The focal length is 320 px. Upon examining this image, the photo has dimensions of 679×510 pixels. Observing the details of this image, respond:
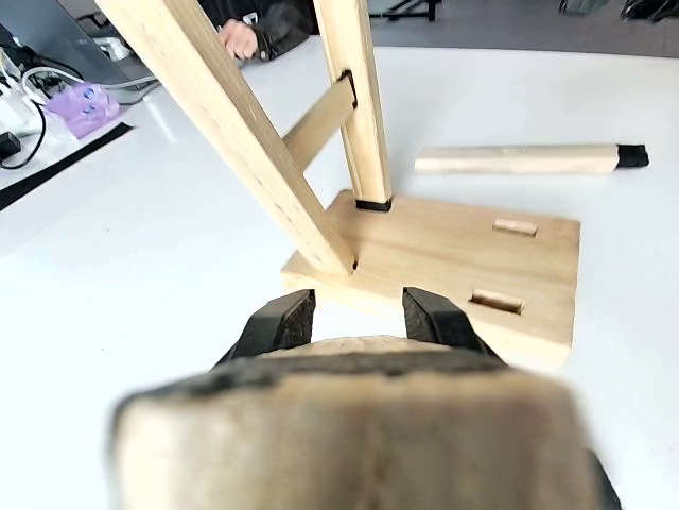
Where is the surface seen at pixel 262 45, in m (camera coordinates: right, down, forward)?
(-0.188, -0.499, 0.699)

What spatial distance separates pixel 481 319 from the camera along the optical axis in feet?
0.80

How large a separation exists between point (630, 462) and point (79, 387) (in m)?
0.43

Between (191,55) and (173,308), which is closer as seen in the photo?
(191,55)

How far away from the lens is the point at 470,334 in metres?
0.08

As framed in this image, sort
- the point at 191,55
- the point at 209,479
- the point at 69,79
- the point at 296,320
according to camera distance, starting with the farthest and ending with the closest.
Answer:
1. the point at 69,79
2. the point at 191,55
3. the point at 296,320
4. the point at 209,479

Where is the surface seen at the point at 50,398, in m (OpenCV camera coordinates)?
(-0.275, 0.114, 0.294)

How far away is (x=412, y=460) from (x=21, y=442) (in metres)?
0.39

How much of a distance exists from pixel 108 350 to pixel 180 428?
35.5cm

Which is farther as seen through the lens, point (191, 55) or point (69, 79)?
point (69, 79)

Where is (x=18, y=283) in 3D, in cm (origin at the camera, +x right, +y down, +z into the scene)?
(-43.4, 1.0, 41.8)

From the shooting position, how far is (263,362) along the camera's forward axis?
0.06 meters

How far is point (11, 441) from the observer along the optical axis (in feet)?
0.89

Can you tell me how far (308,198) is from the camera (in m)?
0.22

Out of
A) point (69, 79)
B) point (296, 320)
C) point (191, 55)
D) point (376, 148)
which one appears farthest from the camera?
point (69, 79)

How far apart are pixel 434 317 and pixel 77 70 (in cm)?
97.1

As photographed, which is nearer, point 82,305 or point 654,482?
point 654,482

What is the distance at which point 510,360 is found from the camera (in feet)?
0.81

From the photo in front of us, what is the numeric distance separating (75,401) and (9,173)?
62.8cm

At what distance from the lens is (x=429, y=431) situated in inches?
1.77

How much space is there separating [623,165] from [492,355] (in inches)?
15.44

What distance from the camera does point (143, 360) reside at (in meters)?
0.30

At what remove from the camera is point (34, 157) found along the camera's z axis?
649 mm
